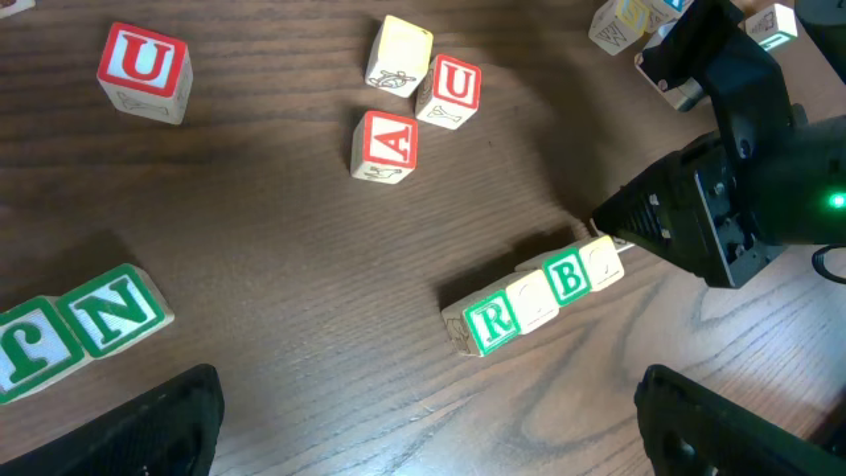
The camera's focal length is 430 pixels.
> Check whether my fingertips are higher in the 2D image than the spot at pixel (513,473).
Yes.
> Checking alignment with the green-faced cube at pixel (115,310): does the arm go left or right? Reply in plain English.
Hmm, left.
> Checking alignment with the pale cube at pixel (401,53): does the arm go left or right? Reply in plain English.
Hmm, left.
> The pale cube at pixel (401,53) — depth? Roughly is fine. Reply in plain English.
Maybe 25cm.
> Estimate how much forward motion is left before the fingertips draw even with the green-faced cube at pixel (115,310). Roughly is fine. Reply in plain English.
7cm forward.
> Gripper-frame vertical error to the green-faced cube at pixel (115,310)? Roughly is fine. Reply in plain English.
You'd move 3cm down.
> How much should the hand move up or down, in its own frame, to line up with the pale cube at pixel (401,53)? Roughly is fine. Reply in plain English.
Move 6cm up.
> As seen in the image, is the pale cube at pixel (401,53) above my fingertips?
Yes.
